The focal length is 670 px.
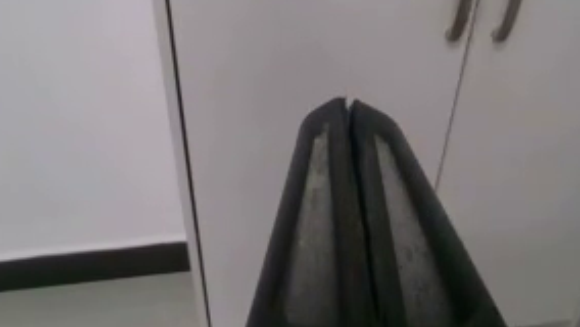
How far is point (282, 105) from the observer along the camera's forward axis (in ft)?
1.921

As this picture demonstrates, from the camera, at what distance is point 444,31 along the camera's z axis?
1.862 ft

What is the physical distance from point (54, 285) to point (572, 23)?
2.959 feet

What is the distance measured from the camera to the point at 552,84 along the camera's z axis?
2.093ft

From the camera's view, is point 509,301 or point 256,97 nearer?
point 256,97

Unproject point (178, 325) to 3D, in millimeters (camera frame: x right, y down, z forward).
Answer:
(-180, 262, 1095)

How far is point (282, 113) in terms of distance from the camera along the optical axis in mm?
593

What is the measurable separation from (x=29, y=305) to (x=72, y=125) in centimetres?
35.7

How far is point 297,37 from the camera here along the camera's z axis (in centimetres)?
54.1

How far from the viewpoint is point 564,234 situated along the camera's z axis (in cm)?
81.4

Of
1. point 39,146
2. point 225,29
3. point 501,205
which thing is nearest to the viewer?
point 225,29

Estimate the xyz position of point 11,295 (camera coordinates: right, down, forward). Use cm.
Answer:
(-46.2, 21.8, 112.0)

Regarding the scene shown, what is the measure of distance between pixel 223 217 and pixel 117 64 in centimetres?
32.0

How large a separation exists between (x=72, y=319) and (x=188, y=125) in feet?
2.129

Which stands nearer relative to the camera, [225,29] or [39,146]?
[225,29]

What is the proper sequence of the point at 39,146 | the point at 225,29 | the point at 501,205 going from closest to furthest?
the point at 225,29, the point at 501,205, the point at 39,146

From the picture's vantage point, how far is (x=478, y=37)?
0.580 metres

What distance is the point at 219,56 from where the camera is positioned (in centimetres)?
53.6

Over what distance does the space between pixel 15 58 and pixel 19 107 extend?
79 millimetres

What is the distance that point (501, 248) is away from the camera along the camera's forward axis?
0.812 m

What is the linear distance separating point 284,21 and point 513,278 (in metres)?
0.514

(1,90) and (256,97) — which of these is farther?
(1,90)

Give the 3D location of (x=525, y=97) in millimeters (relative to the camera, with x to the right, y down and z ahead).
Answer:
(227, -64, 642)
